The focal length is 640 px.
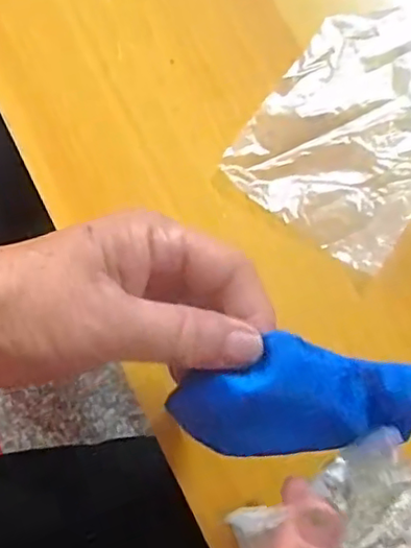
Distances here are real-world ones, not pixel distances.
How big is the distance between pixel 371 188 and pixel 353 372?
0.450 feet

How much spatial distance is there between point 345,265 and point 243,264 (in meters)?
0.107

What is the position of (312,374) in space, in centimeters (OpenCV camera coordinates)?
(3.9, 3.6, 23.5)

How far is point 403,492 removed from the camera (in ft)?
0.804

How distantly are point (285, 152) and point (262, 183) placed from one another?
0.021 meters

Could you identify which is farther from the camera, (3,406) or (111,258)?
(3,406)

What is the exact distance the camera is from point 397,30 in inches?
14.20

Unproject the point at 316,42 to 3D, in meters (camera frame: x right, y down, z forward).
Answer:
(0.062, -0.129, 0.358)

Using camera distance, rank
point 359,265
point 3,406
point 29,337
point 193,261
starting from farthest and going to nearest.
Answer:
point 3,406
point 359,265
point 193,261
point 29,337

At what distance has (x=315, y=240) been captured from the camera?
0.337 metres

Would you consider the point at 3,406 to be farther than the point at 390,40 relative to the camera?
Yes

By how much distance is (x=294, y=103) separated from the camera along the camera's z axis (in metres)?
0.349

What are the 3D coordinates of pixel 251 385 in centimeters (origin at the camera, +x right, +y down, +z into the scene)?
(1.7, 4.0, 23.3)

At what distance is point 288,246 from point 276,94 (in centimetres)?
8.4

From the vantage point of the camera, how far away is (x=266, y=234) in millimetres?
339

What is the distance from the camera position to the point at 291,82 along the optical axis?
35.0cm

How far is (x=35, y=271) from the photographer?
0.218 metres

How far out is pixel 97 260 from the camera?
0.721 ft

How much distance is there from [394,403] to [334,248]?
0.114 m

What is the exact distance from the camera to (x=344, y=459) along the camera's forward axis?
24.9 centimetres

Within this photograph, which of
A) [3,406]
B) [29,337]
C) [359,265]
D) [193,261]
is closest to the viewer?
[29,337]

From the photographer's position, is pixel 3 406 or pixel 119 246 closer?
pixel 119 246
